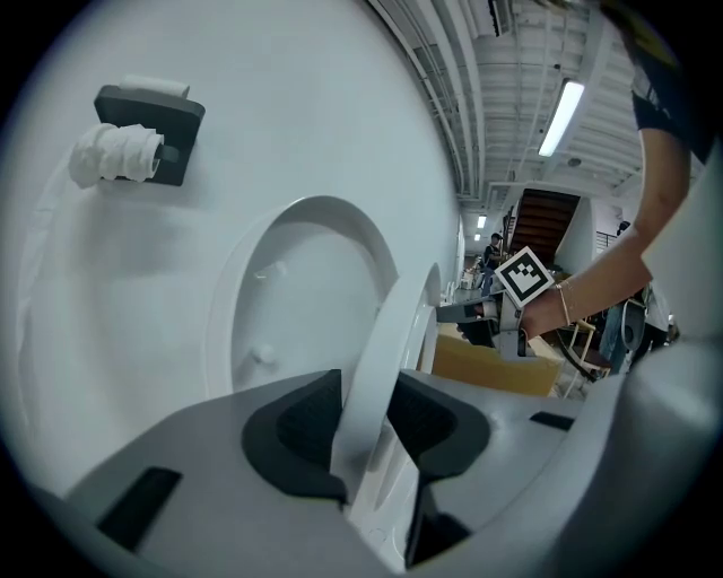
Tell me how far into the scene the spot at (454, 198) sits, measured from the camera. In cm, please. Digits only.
259.0
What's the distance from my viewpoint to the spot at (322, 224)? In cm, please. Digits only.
20.7
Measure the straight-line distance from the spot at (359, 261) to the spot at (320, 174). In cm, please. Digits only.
30.0
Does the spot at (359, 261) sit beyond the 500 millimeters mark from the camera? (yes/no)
no
